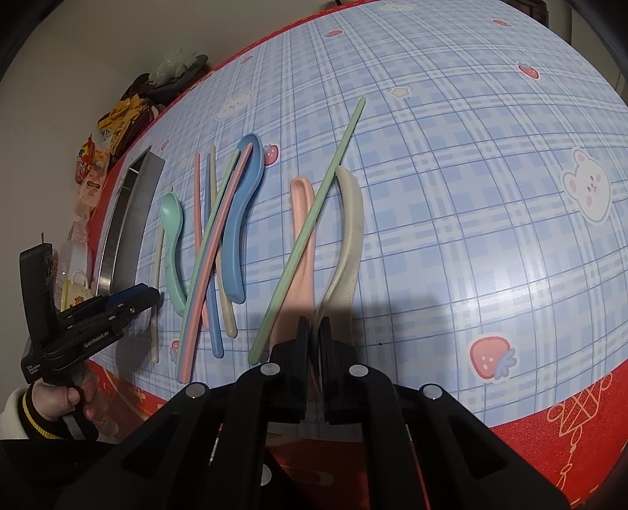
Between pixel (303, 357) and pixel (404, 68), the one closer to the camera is pixel (303, 357).
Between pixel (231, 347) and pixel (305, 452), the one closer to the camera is pixel (305, 452).
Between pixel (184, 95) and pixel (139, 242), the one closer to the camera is pixel (139, 242).
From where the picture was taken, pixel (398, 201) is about 0.143 m away.
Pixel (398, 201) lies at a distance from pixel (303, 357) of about 0.109 m.
